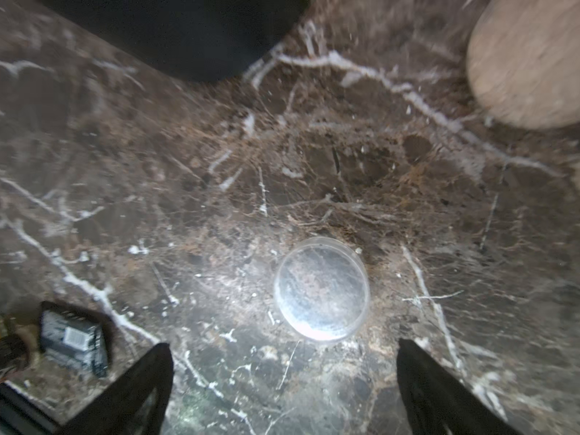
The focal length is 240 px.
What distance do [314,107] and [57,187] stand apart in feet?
0.849

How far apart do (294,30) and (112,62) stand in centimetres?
16.1

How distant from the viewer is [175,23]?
0.120 metres

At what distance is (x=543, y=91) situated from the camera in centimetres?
12.2

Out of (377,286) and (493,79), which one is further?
(377,286)

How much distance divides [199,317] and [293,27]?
0.218 meters

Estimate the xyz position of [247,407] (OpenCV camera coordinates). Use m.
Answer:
(-0.036, 0.147, 0.200)

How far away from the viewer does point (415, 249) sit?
0.520 ft

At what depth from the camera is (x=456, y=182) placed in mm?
150

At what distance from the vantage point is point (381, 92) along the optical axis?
156 millimetres

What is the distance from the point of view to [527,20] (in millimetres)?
121

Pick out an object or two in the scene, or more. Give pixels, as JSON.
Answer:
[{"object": "clear round disc", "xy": [322, 288]}]

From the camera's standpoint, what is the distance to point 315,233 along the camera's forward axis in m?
0.174

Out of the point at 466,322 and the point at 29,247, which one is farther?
the point at 29,247

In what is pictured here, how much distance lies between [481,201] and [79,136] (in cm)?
32.5

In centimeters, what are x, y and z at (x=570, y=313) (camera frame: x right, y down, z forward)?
(15.8, 5.0, 14.1)

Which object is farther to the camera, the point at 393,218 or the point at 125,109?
the point at 125,109

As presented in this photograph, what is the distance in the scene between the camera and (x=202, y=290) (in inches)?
7.95
